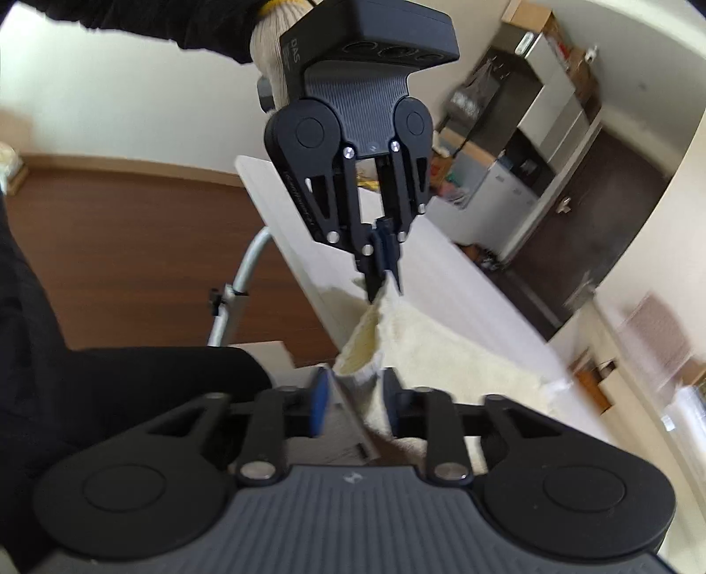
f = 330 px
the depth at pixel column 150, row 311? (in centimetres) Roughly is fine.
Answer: Approx. 89 centimetres
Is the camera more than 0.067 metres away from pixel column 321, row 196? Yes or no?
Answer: Yes
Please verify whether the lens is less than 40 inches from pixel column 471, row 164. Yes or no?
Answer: No
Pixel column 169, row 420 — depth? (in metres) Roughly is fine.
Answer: Approx. 0.07 metres
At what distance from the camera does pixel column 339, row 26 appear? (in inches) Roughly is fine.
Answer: Approx. 4 inches
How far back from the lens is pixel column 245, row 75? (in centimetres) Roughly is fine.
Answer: Approx. 130 centimetres
